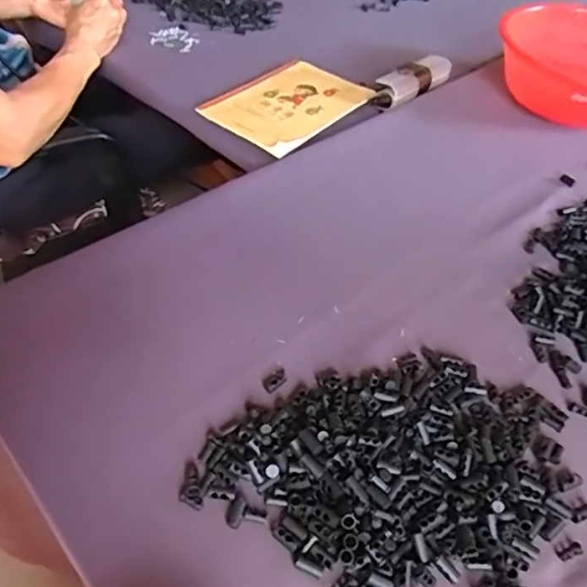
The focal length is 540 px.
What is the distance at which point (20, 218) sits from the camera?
0.808 m

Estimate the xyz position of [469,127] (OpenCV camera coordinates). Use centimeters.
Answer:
(23.8, -22.4, 73.3)

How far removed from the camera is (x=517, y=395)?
435mm

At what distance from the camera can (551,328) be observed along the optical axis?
485mm

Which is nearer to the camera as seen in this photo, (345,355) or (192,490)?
(192,490)

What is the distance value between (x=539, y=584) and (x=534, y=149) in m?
0.537

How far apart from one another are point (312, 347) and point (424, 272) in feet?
0.496

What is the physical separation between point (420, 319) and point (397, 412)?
0.109 meters

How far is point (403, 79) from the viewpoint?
75.7cm

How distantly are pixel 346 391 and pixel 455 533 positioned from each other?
0.413ft

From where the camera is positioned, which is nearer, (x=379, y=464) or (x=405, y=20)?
(x=379, y=464)

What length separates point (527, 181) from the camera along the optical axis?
64.4 cm

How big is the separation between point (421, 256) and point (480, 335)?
0.112 m

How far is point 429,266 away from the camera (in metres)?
0.542

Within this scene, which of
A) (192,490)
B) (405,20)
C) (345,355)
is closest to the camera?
(192,490)

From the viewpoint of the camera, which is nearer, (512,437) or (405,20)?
(512,437)

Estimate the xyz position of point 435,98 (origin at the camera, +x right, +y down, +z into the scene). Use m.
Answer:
(0.204, -0.279, 0.780)

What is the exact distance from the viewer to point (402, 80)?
75.7 centimetres

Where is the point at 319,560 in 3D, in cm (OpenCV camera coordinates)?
(1.7, 17.1, 33.7)

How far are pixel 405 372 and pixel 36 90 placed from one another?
0.563 metres

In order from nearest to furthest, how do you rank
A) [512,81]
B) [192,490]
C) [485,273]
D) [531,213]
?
[192,490] → [485,273] → [531,213] → [512,81]

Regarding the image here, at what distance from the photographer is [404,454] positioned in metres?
0.389

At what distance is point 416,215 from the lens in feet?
1.963
